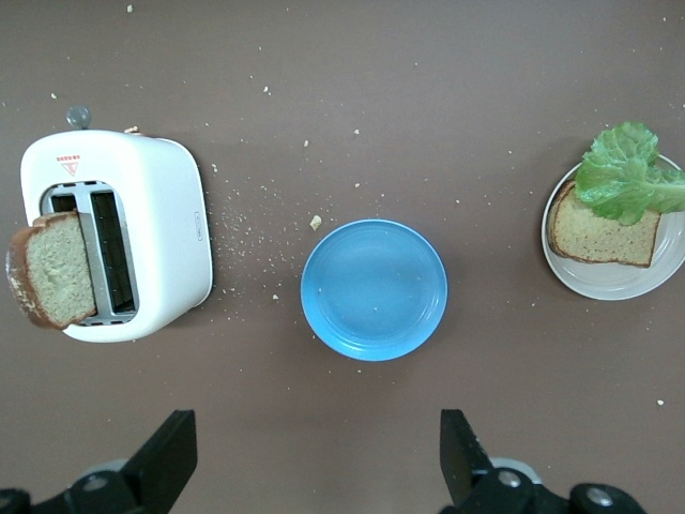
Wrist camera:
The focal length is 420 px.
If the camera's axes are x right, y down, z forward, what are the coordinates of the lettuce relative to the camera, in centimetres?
[33.3, -9.5, 49.6]

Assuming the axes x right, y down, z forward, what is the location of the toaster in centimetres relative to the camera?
[-21.4, -7.5, 41.2]

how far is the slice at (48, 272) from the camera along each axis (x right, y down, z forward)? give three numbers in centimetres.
[-27.6, 1.0, 38.1]

